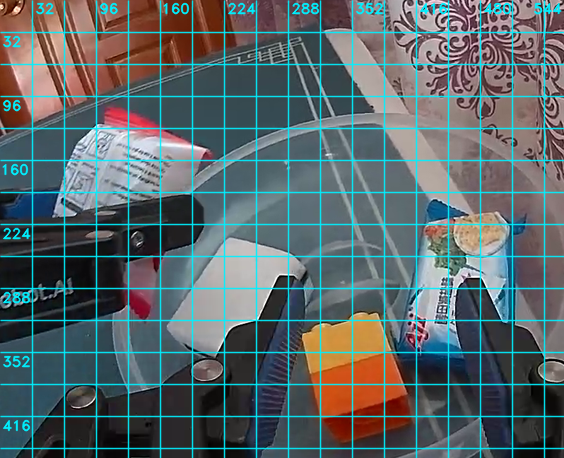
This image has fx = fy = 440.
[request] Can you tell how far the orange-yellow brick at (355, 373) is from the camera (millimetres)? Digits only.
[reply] 150
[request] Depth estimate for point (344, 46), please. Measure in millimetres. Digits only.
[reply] 473
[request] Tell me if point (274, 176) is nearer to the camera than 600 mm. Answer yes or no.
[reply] Yes.
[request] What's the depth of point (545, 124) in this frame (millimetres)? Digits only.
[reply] 187
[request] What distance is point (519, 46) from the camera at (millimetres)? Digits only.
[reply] 264
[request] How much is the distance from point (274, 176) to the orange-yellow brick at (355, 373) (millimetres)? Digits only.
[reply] 163
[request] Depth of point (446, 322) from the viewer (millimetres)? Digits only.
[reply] 164
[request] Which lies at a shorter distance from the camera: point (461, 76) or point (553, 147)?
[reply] point (553, 147)
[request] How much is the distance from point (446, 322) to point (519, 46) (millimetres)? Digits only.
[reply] 226
